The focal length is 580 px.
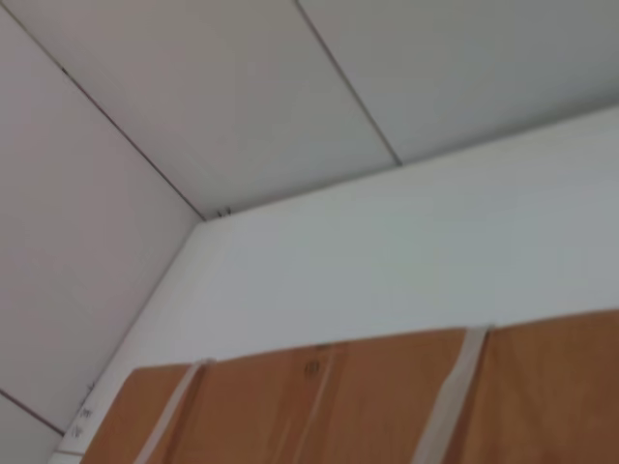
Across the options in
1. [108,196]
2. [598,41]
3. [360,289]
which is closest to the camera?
[598,41]

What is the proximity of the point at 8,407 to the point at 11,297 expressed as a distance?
0.463 feet

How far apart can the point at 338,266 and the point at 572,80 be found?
30.4 cm

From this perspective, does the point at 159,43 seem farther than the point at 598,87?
Yes

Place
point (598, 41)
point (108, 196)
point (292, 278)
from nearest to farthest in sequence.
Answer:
point (598, 41) → point (292, 278) → point (108, 196)

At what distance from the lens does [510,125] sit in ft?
2.036

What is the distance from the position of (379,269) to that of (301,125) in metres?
0.242

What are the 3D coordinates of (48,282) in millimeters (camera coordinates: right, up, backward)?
(-371, -69, -821)

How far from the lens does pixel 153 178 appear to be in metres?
0.973

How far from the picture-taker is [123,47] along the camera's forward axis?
78.9 cm

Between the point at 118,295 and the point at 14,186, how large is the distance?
21.6 centimetres

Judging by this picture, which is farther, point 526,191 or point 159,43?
point 159,43

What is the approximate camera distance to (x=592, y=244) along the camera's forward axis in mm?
464

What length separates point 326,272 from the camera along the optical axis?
26.70 inches

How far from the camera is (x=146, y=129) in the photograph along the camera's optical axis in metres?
0.905

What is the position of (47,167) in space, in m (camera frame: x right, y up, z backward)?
(-0.381, 0.093, -0.839)

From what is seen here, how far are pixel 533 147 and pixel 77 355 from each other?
663 mm

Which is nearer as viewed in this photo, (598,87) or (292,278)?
(598,87)

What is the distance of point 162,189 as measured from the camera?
0.986 metres

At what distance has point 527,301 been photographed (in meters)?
0.467

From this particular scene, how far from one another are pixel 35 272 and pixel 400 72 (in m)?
0.555

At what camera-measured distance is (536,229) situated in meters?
0.512

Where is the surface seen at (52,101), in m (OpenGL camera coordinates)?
(-0.381, 0.192, -0.856)
